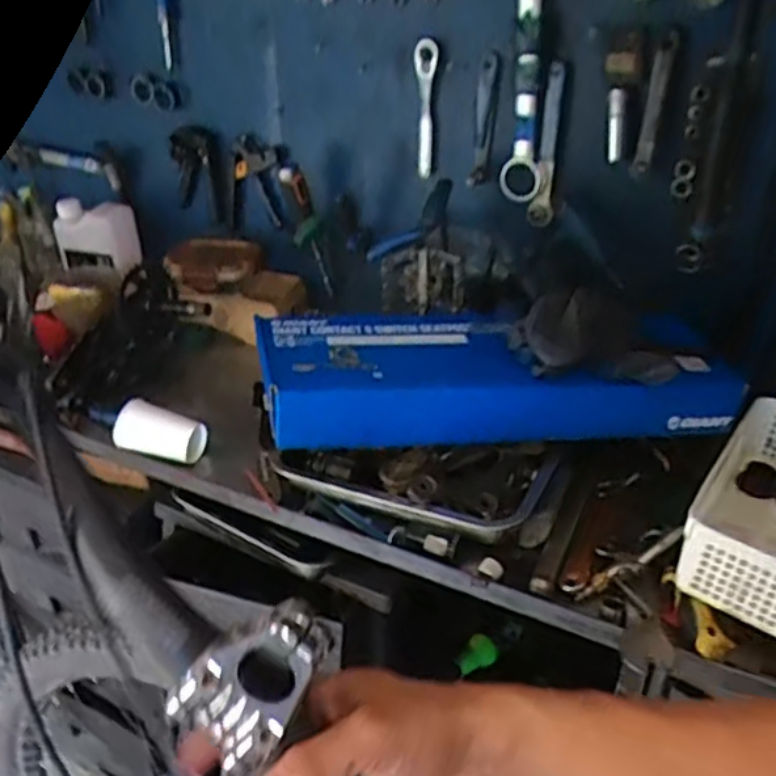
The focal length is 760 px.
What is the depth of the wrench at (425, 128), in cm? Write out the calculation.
Opposite edges: (428, 36), (419, 177)
True span across the line of sight ≈ 19.1 cm
Span in pixels = √((428 − 419)² + (177 − 36)²) = 141 px
Depth = focal length × true span ÷ span in pixels = 760 × 19.1 ÷ 141 = 103.0 cm
